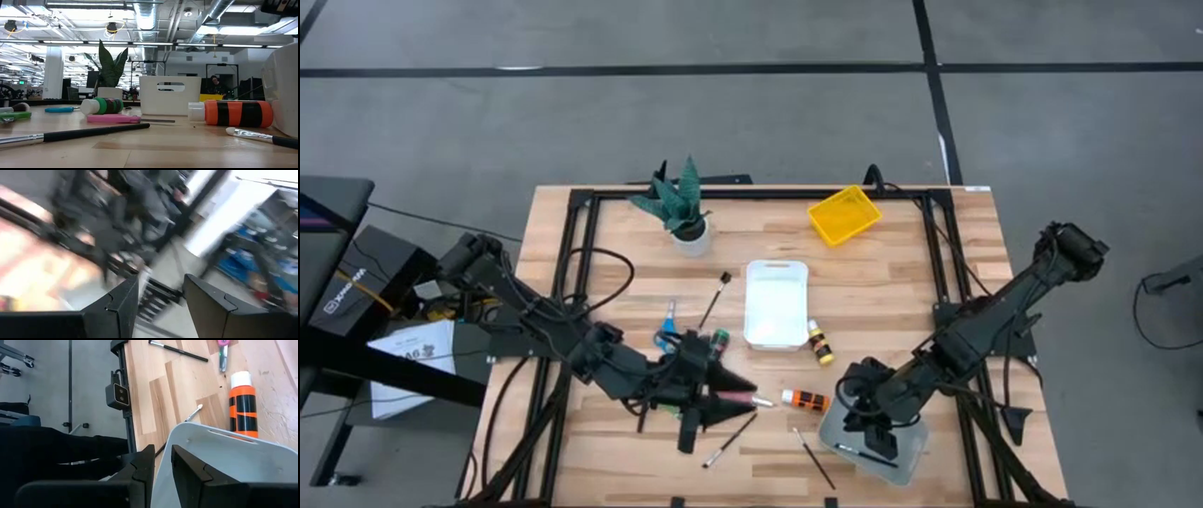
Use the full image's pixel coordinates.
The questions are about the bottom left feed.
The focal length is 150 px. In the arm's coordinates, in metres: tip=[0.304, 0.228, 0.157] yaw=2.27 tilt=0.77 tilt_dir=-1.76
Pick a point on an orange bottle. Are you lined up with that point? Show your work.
Orange bottle: at (242, 401)
Going straight down, the gripper lands at: (208, 454)
Error right in the image ≈ 0.056 m
Error up in the image ≈ 0.072 m
Image right, in the arm's axes = (cos(yaw), sin(yaw)) = (cos(2.27), sin(2.27)) = (-0.644, 0.765)
Image up, in the arm's axes = (-sin(yaw), cos(yaw)) = (-0.765, -0.644)
Move = error right × image right + error up × image up = 0.056 × (-0.644, 0.765) + 0.072 × (-0.765, -0.644) = (-0.091, -0.004) m
New position = tip + move = (0.304, 0.228) + (-0.091, -0.004) = (0.213, 0.224) m
Distance to move = √((-0.091)² + (-0.004)²) = 0.091 m
Lined up (within 0.02 m)? 0.091 ≥ 0.02, so no
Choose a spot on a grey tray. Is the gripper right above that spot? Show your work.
Grey tray: at (232, 466)
Going straight down, the gripper lands at: (208, 454)
Error right in the image ≈ 0.033 m
Error up in the image ≈ -0.018 m
Image right, in the arm's axes = (cos(yaw), sin(yaw)) = (cos(2.27), sin(2.27)) = (-0.644, 0.765)
Image up, in the arm's axes = (-sin(yaw), cos(yaw)) = (-0.765, -0.644)
Move = error right × image right + error up × image up = 0.033 × (-0.644, 0.765) + (-0.018) × (-0.765, -0.644) = (-0.007, 0.037) m
New position = tip + move = (0.304, 0.228) + (-0.007, 0.037) = (0.297, 0.265) m
Distance to move = √((-0.007)² + 0.037²) = 0.038 m
Lined up (within 0.02 m)? 0.038 ≥ 0.02, so no
